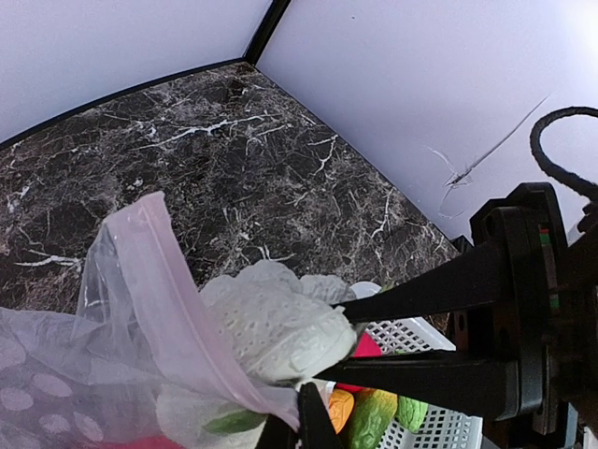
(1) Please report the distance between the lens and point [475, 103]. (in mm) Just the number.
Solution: 577
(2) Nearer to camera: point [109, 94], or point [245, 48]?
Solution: point [109, 94]
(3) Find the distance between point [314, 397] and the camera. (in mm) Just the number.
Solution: 80
